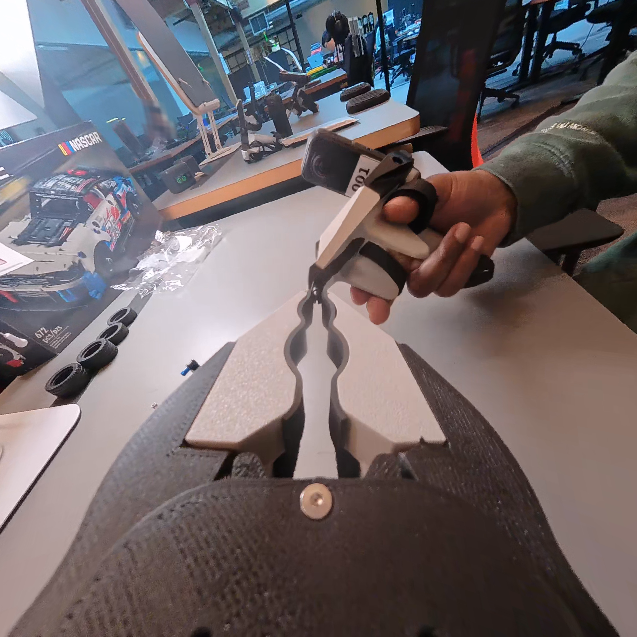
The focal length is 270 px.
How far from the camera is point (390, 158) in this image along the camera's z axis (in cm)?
18.0

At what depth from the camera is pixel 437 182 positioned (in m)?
0.193

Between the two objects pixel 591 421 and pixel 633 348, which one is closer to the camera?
pixel 591 421

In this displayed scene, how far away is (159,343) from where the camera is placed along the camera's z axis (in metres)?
0.375

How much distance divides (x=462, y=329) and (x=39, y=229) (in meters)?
0.636

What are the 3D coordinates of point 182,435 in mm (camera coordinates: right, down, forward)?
(-33, 29, 65)

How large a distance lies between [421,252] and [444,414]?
0.392ft

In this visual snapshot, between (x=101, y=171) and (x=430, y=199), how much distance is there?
2.171 feet

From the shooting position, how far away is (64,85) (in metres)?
3.751

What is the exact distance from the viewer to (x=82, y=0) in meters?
3.425

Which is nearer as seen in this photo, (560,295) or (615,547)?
(615,547)

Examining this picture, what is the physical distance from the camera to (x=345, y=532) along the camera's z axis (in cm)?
4.6

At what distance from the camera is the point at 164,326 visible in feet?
1.323

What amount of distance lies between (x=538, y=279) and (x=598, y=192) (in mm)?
77

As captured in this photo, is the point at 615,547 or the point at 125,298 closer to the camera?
the point at 615,547

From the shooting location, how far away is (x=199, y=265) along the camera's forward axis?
52.3cm

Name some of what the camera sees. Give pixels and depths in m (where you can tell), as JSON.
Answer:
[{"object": "grey table", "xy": [517, 379], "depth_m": 0.195}, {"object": "tiny blue-and-black peg", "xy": [189, 367]}, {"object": "crumpled clear bag", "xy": [172, 255]}, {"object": "green sleeve", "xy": [568, 165], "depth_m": 0.201}]

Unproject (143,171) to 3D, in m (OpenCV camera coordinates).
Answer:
(-1.768, -1.486, 2.699)
